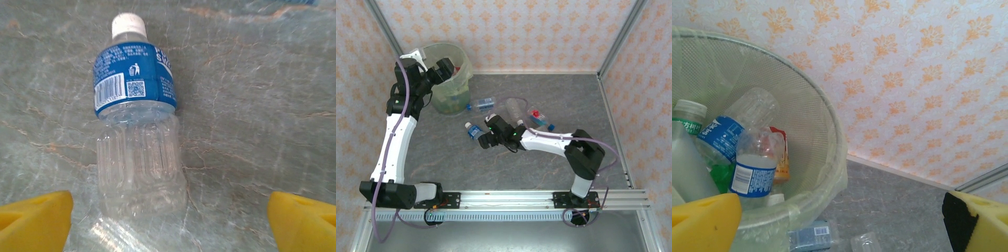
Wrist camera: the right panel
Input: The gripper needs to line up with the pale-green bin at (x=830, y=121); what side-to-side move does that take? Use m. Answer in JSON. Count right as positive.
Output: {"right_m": -0.016}
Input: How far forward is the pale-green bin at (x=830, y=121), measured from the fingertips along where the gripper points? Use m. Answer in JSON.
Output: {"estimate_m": 0.212}
